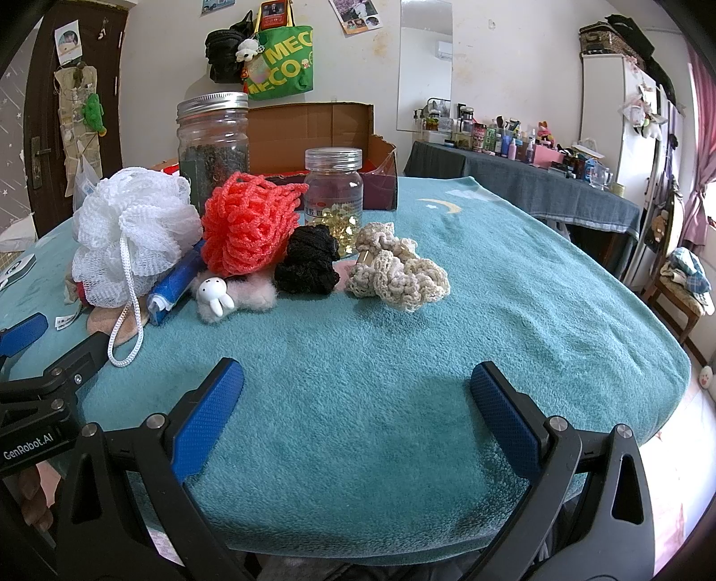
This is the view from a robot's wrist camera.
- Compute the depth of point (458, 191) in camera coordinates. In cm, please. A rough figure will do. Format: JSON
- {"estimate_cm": 43}
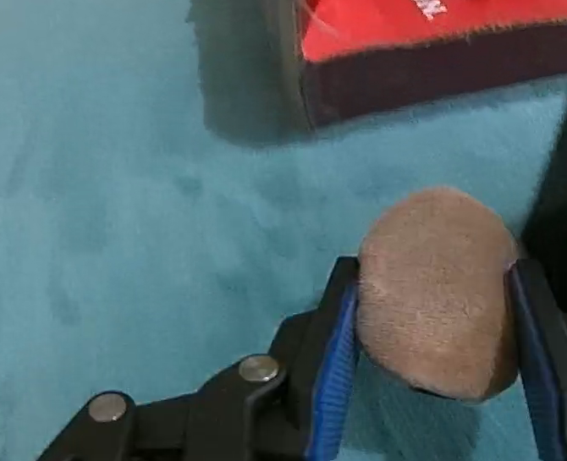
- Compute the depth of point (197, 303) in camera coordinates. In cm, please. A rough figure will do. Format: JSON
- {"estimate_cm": 16}
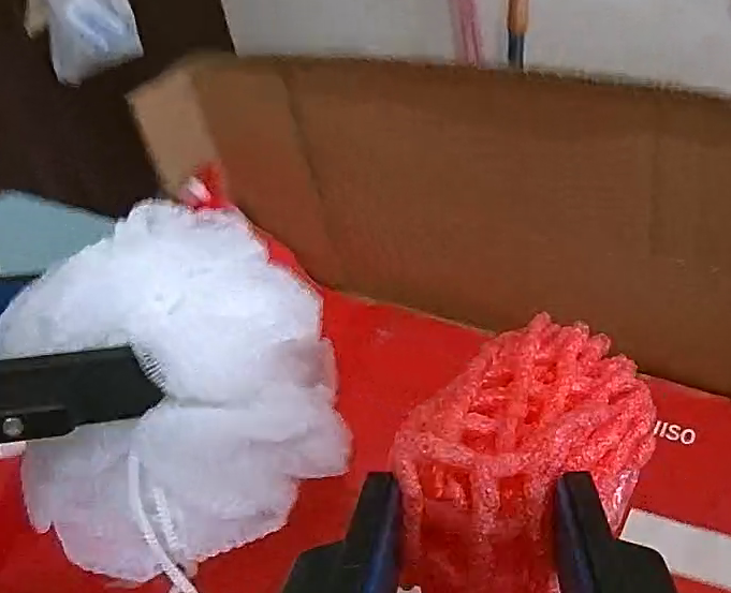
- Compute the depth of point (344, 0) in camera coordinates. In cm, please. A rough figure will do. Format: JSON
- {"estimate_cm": 143}
